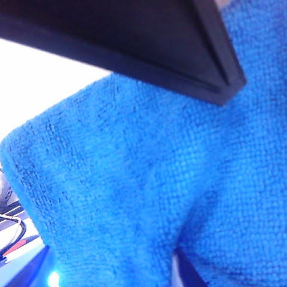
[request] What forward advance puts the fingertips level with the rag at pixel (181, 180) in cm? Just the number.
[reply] 1.3
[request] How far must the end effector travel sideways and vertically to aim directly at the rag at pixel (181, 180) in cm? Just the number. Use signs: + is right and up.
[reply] (+2.4, +2.0)
